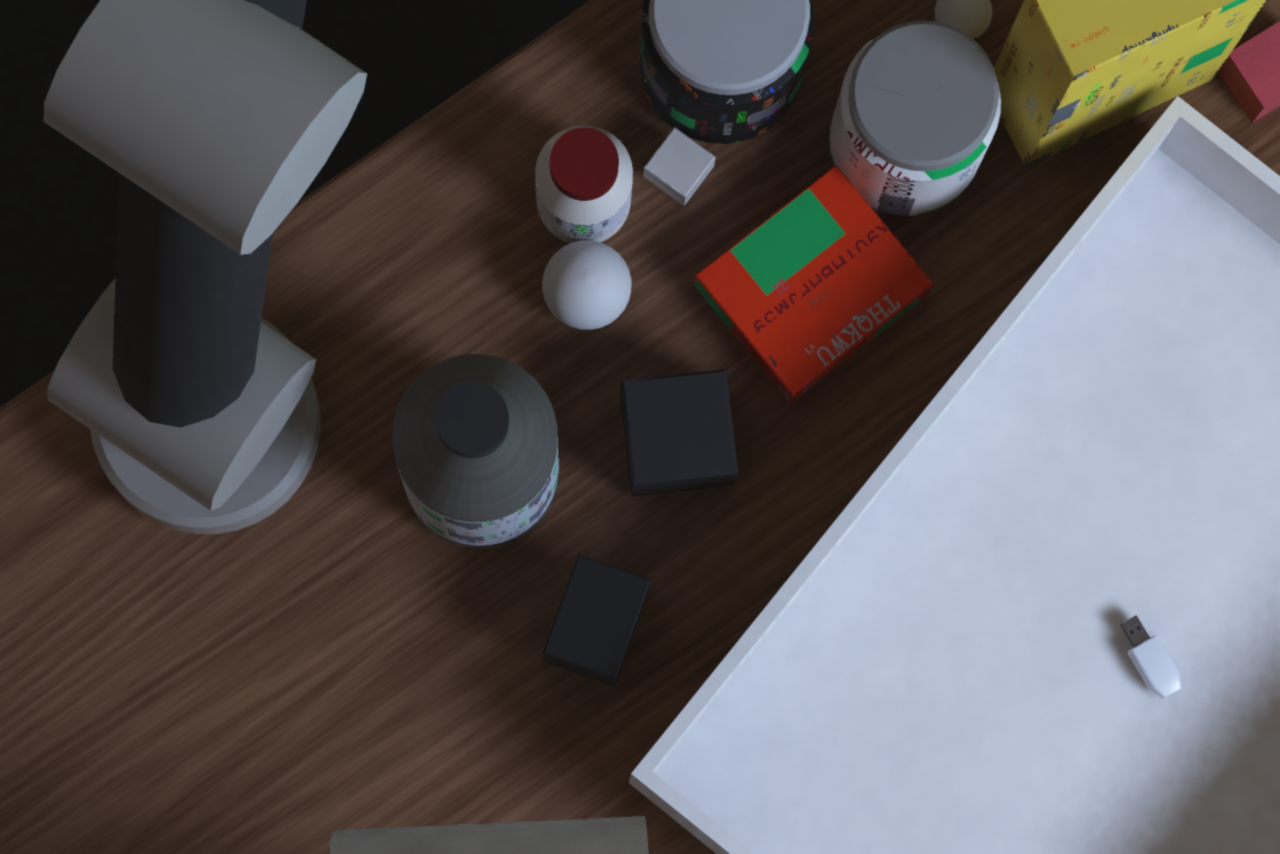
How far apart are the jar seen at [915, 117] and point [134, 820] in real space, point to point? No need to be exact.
46 centimeters
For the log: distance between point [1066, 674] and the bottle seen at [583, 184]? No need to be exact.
31 centimeters
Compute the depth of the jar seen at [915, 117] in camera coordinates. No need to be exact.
187 centimeters
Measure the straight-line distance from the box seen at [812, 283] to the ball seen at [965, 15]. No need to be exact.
14 centimeters
